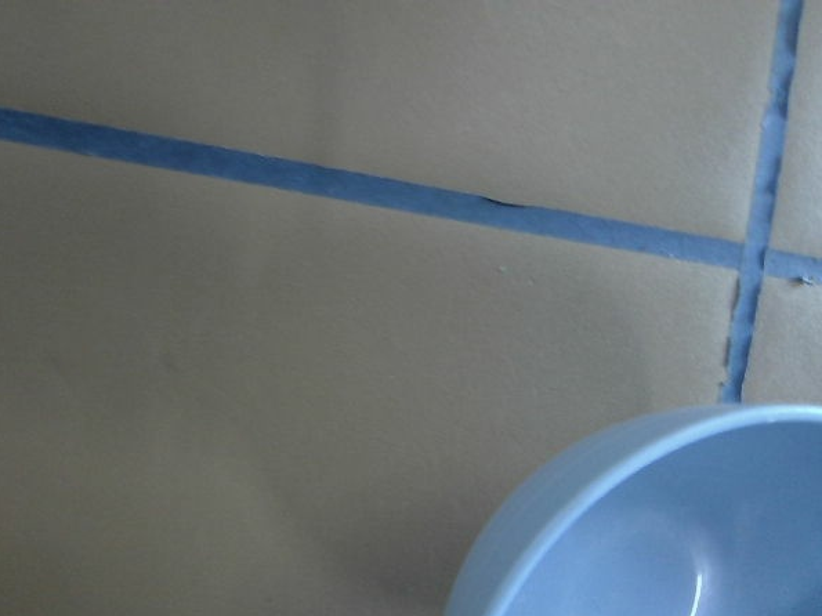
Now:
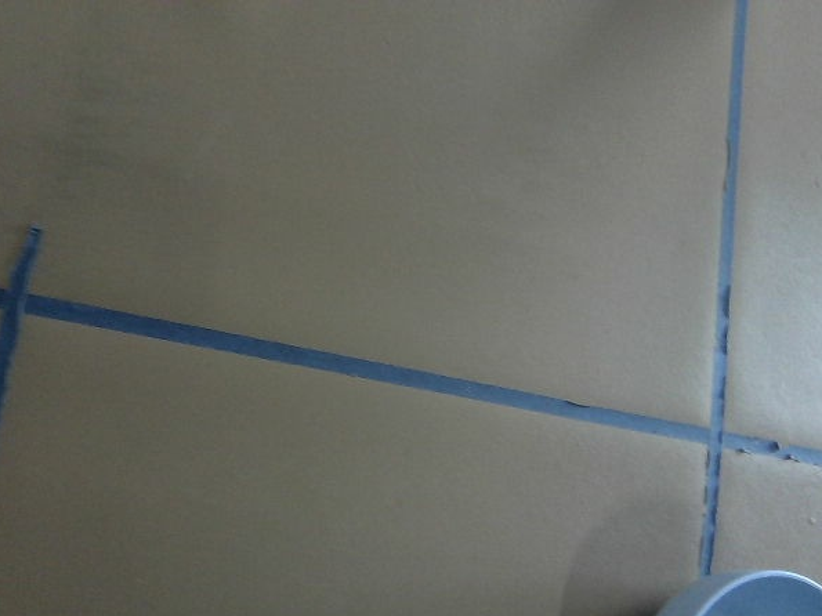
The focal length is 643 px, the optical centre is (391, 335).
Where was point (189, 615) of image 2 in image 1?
out of view
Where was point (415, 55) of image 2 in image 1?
out of view
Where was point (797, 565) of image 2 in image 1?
out of view
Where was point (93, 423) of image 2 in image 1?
out of view
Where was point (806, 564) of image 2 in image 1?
out of view
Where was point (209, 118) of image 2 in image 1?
out of view
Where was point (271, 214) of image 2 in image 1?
out of view
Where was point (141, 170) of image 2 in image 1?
out of view
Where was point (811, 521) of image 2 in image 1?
out of view
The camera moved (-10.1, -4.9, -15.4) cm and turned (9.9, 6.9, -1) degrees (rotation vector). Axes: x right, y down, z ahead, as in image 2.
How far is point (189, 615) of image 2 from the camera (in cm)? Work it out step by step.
Same point in image 1: out of view, so can't triangulate
Estimated depth ≈ 31.1 cm
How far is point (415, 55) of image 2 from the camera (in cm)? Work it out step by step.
Same point in image 1: out of view, so can't triangulate
Estimated depth ≈ 37.5 cm
